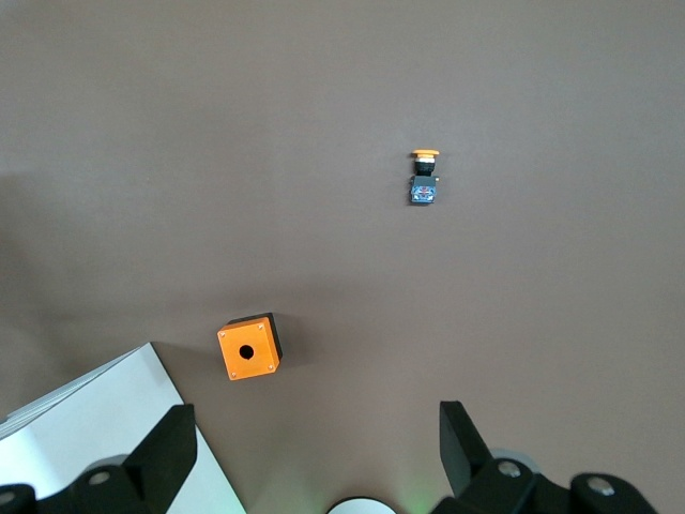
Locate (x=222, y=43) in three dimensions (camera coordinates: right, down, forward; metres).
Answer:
(-0.183, -0.321, 0.612)

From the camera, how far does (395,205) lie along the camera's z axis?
63.5 cm

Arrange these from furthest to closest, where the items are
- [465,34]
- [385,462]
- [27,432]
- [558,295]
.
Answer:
[385,462] > [558,295] > [465,34] > [27,432]

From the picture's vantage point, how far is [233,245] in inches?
25.71

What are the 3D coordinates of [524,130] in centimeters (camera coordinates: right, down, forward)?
(26.8, -19.1, 61.3)

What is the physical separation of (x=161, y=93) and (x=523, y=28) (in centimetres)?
54.6

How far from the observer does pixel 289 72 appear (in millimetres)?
614

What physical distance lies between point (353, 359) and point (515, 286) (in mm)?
280

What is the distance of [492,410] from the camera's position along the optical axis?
67.4cm

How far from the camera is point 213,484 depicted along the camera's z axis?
2.173 feet

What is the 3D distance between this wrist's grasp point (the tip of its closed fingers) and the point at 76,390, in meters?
0.488

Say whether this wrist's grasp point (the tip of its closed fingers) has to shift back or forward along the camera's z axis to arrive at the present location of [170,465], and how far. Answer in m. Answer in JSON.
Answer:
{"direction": "back", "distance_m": 0.036}

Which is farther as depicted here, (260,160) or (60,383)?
(60,383)

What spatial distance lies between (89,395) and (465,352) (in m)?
0.529

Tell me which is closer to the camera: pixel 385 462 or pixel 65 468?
pixel 65 468

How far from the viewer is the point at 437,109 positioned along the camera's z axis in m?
0.613

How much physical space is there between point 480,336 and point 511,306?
0.068m

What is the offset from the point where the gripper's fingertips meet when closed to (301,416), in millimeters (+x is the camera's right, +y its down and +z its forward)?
(-62, 202, 524)

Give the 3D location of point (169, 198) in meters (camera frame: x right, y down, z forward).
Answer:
(-0.275, -0.094, 0.647)

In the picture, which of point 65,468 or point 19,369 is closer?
point 65,468

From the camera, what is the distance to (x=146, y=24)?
2.010 ft

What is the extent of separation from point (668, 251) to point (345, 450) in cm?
60.1

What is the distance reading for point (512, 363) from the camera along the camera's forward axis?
66.2cm

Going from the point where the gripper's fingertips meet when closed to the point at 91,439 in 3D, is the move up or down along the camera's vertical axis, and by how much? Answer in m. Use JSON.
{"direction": "down", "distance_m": 0.149}

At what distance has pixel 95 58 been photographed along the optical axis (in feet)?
2.040

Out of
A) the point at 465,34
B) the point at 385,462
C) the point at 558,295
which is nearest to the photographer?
the point at 465,34

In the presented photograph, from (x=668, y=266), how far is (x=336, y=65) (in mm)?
591
